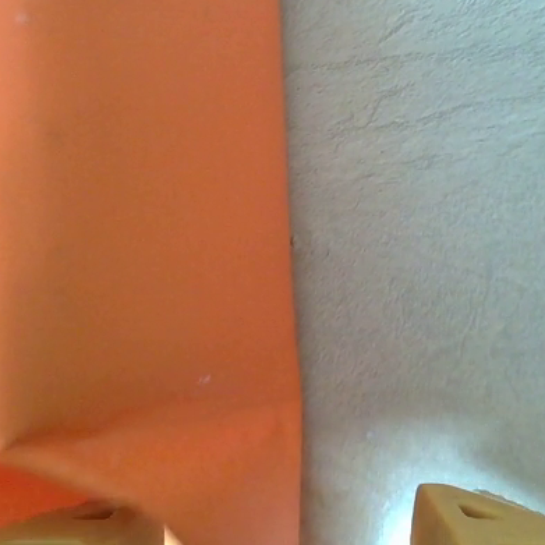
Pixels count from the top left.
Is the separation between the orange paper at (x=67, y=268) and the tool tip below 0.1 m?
Yes
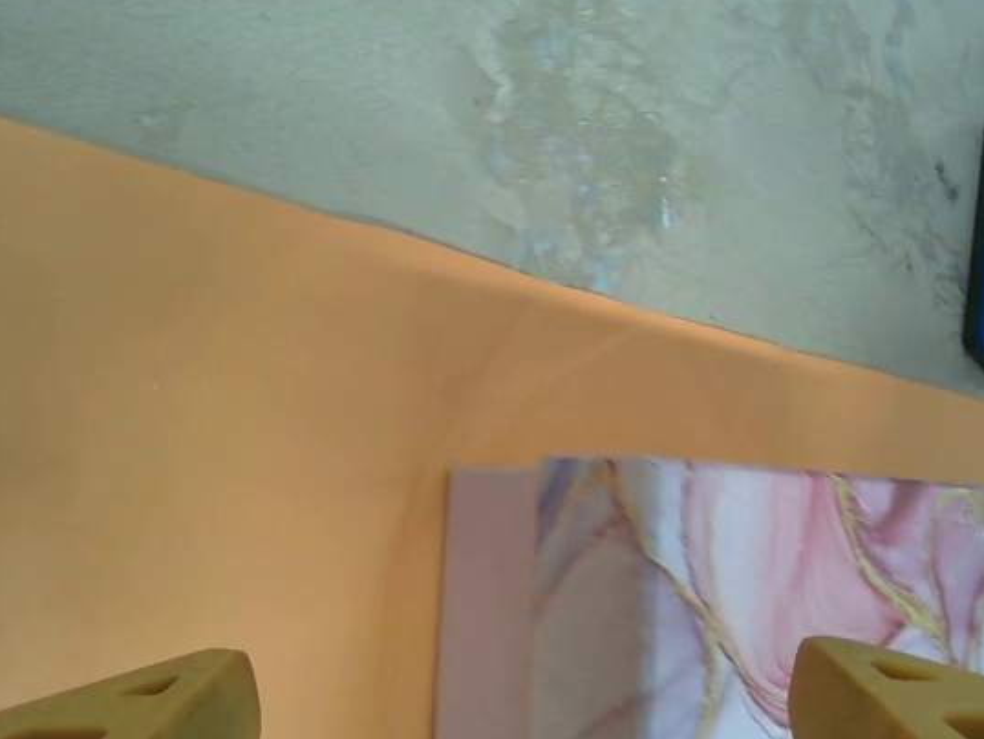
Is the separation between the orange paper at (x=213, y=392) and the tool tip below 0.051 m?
No
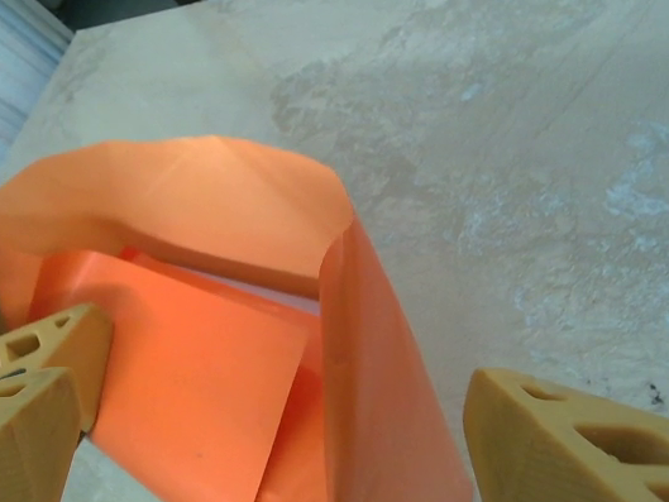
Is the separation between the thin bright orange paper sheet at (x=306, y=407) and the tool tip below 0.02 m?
No
